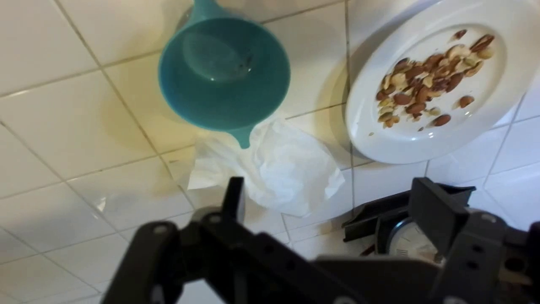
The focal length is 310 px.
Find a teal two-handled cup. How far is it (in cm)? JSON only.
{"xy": [223, 75], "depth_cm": 29.1}
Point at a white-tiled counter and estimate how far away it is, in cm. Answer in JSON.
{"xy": [67, 122], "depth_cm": 30.0}
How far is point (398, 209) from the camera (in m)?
0.466
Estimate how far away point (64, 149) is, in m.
0.320
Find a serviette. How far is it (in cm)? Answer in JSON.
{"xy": [291, 173], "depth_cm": 36.9}
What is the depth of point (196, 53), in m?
0.273
